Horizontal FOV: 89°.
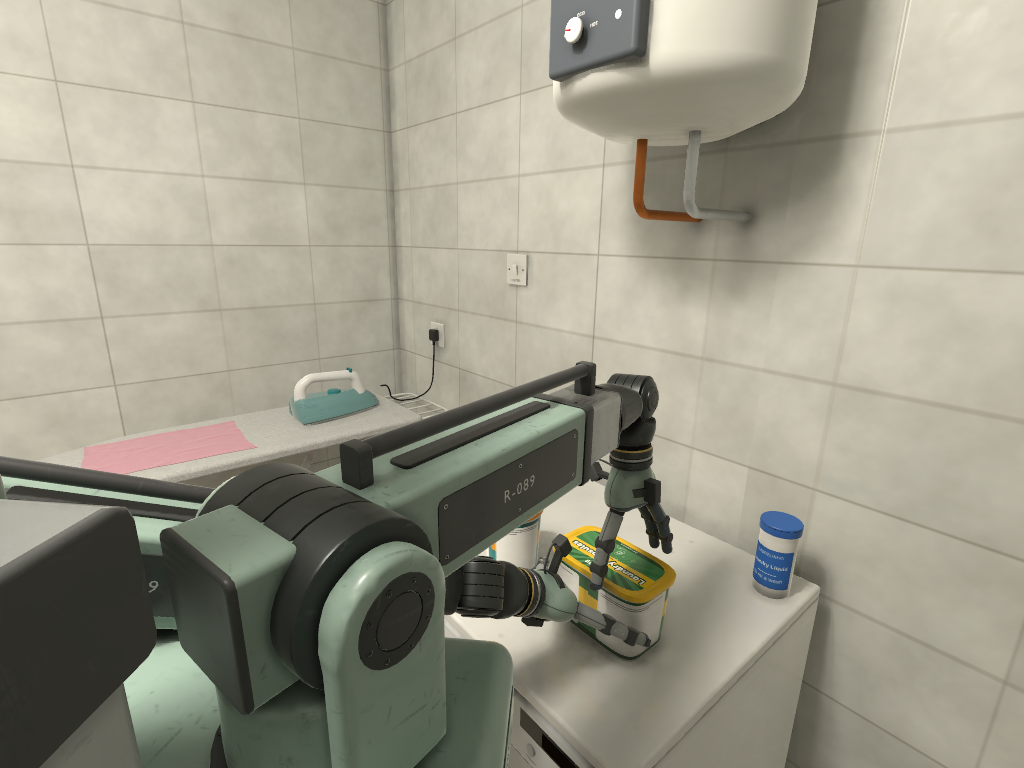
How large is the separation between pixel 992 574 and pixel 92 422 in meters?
2.080

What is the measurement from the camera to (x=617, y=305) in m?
1.234

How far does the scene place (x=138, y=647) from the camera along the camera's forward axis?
145mm

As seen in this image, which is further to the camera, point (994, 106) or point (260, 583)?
point (994, 106)

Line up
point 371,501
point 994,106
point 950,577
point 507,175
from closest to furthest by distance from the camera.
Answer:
1. point 371,501
2. point 994,106
3. point 950,577
4. point 507,175

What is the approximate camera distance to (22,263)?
1.350m

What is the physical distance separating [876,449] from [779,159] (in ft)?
1.715

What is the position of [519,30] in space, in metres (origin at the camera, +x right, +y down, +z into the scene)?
(0.019, -0.905, 1.334)

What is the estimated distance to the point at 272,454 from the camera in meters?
1.388

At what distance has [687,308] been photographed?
109.4cm

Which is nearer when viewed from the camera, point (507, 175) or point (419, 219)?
point (507, 175)

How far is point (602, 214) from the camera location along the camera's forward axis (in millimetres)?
1225

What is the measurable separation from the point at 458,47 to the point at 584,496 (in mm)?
1330

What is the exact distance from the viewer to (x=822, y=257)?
885 mm

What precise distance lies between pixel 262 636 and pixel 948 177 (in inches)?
38.88

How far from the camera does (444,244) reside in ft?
5.738

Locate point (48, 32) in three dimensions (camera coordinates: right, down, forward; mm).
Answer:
(-1148, -871, 1291)

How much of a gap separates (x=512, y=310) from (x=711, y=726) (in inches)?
43.35

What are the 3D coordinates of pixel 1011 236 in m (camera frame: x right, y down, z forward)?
(0.676, -0.200, 0.705)

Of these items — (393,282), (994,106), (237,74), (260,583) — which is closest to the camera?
(260,583)

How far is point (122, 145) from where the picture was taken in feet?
4.679

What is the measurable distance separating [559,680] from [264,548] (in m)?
0.570

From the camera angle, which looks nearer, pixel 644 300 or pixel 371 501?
pixel 371 501
